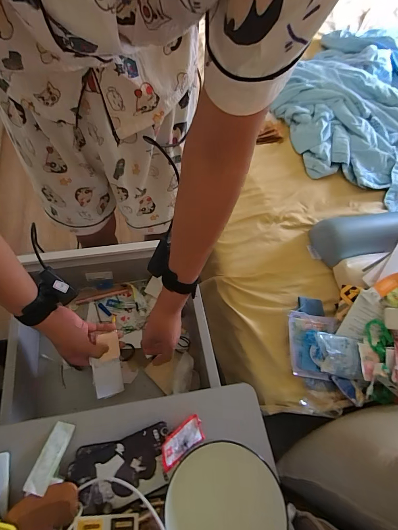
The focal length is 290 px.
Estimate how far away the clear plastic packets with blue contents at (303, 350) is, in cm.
65.7
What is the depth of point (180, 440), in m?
0.423
